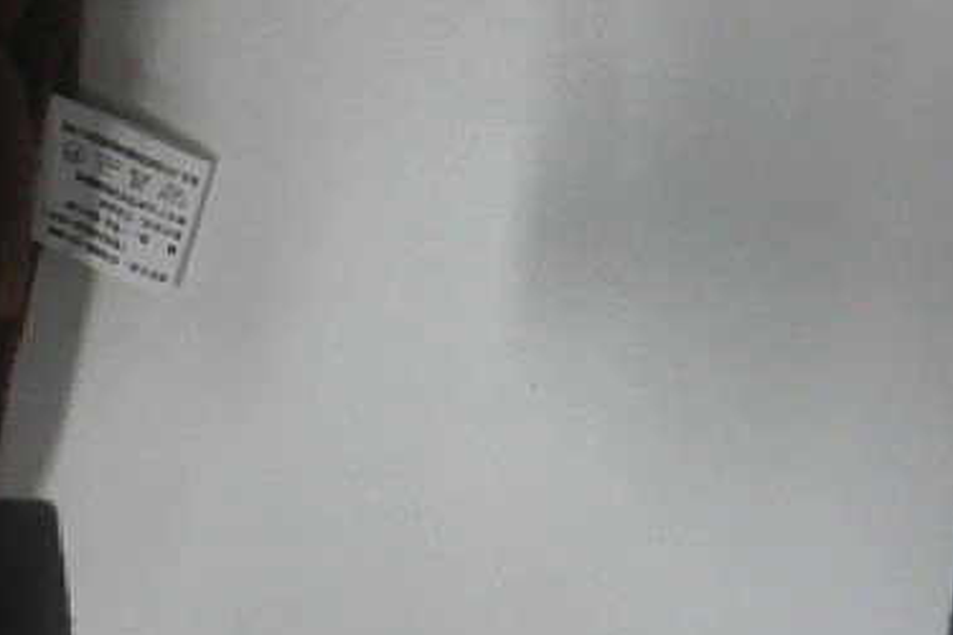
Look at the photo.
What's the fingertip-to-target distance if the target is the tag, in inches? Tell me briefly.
My estimate: 4.7 inches.

